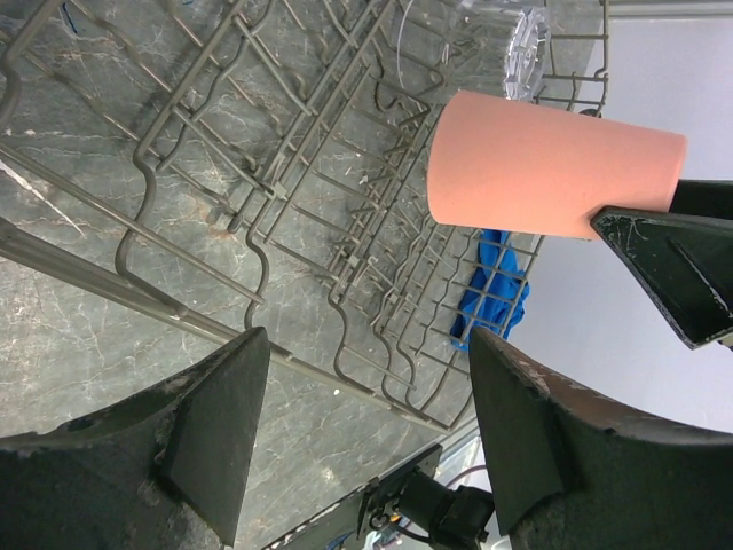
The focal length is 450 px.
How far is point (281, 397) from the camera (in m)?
0.368
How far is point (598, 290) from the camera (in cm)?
76.0
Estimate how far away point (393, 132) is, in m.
0.371
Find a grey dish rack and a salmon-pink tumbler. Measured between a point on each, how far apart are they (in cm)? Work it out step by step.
Grey dish rack: pixel (276, 94), depth ~ 27.3 cm
Salmon-pink tumbler: pixel (520, 166), depth ~ 24.6 cm
Gap across the image ~ 15.0 cm
Depth gap = 27.3 - 24.6 = 2.7 cm
Straight-line distance = sqrt(gap across the image**2 + depth gap**2) = sqrt(15.0**2 + 2.7**2) = 15.2 cm
